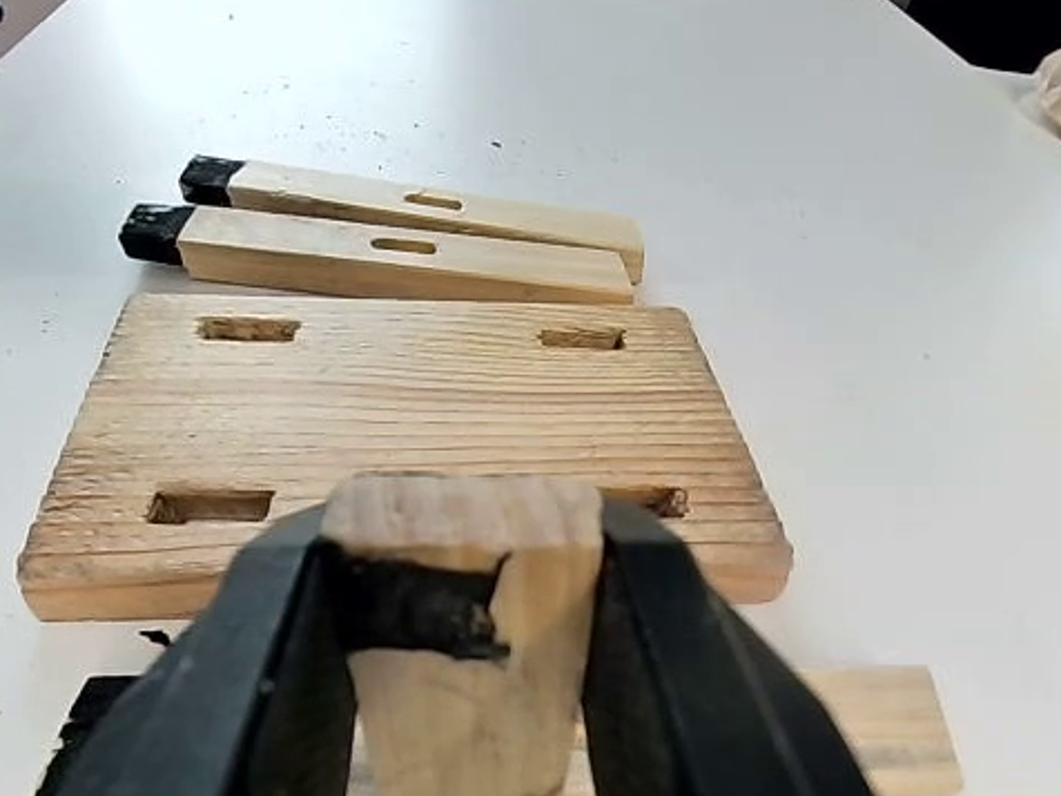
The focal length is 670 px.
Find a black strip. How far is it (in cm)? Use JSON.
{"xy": [150, 233], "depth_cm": 30.7}
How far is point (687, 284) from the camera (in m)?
0.351
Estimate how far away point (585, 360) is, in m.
0.265
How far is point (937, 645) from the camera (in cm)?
22.6
